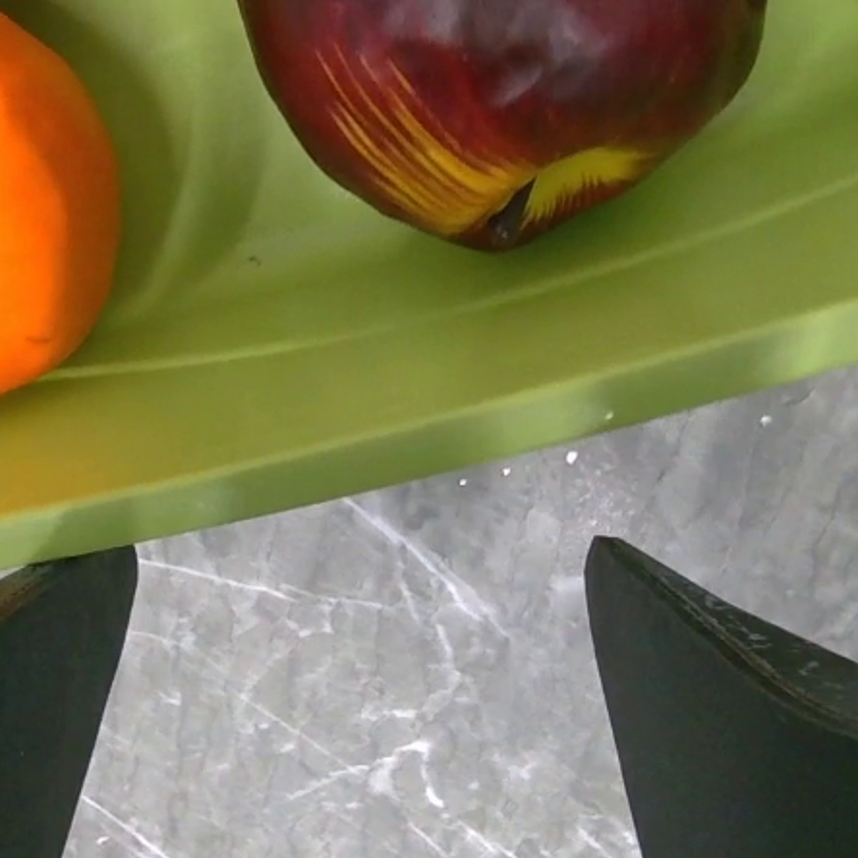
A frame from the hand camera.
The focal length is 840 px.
left or right of the jaws: the maroon fruit -> right
What's the depth to the maroon fruit in cm? -> 11.2
